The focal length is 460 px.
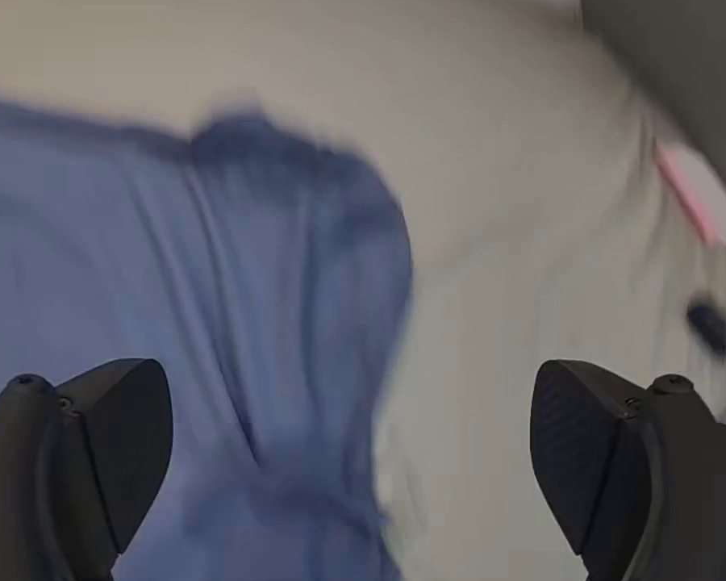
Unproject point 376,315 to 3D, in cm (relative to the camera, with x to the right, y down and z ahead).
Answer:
(1.2, 2.2, 40.7)

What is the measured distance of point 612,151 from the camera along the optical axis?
0.65m

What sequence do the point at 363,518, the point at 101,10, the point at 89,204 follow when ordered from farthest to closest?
the point at 101,10 > the point at 89,204 > the point at 363,518

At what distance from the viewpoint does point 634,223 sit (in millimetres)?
553

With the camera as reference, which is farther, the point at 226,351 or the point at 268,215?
the point at 268,215

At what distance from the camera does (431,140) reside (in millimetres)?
568

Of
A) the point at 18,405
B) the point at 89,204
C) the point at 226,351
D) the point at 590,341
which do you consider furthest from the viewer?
the point at 590,341

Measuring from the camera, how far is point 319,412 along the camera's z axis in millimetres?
349

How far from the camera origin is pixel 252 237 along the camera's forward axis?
0.43 meters

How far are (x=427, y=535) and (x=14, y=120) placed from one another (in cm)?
61.5

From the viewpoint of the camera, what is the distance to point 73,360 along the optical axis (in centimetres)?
31.9

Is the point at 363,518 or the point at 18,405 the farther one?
the point at 363,518

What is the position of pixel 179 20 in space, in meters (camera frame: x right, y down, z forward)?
(-0.312, -0.432, 0.623)

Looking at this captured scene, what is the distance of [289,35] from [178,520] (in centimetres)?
69.0

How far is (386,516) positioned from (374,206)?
29.7cm

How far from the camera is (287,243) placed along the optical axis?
16.97 inches

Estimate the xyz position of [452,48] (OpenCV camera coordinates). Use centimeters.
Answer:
(16.9, -43.7, 74.4)

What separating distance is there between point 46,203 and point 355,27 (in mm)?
602

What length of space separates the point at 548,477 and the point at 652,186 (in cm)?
68.4

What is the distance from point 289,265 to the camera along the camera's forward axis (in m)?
0.42

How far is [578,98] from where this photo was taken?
737 mm

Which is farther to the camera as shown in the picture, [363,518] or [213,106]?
[213,106]

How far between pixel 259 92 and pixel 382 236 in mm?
276
